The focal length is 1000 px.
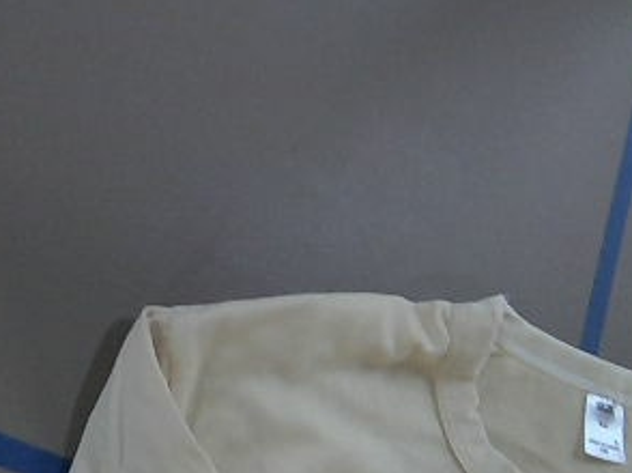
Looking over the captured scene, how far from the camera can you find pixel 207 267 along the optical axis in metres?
0.357

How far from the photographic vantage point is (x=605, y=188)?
45.5 centimetres

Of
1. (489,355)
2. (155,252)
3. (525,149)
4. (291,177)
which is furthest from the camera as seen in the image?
(525,149)

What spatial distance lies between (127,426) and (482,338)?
15.3 centimetres

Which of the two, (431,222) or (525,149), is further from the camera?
(525,149)

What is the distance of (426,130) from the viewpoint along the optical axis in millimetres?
415

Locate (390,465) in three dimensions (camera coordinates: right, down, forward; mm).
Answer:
(28, 86, 375)

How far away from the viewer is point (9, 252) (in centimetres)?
32.3

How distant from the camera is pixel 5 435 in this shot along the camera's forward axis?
0.310 m

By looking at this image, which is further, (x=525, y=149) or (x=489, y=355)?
(x=525, y=149)

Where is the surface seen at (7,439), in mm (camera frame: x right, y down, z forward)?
(-98, 65, 310)

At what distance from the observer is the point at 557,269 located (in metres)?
0.434

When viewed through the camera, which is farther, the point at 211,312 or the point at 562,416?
the point at 562,416

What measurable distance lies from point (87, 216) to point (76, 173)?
0.015 metres

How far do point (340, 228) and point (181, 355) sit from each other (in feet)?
0.273

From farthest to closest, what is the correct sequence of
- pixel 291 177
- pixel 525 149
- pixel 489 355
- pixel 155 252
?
1. pixel 525 149
2. pixel 489 355
3. pixel 291 177
4. pixel 155 252

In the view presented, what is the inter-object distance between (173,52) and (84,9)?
0.035 m

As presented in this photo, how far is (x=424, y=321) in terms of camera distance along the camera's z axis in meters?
0.395

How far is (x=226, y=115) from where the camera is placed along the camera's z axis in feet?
1.219

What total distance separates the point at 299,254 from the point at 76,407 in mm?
102

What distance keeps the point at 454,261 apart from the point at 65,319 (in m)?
0.162

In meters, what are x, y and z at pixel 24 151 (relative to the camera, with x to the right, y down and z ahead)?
(-0.098, -0.029, 0.331)

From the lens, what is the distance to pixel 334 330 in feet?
1.228
